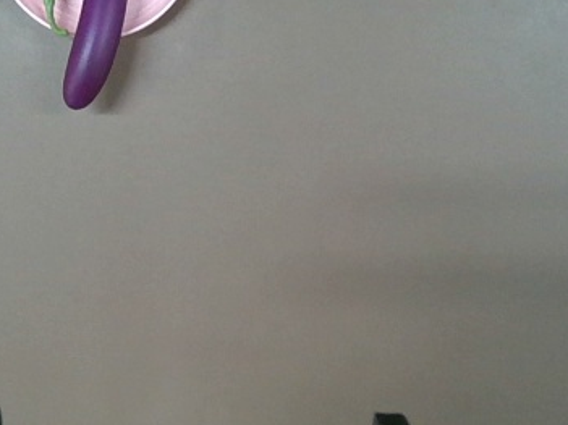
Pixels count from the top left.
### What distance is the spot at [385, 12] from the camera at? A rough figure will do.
Around 62 centimetres

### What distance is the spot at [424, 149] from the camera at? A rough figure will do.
Around 65 centimetres

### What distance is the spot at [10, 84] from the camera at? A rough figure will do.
Around 61 centimetres

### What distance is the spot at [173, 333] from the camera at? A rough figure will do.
Around 67 centimetres

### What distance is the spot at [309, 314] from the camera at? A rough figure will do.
Around 67 centimetres

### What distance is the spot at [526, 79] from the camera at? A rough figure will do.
Around 64 centimetres

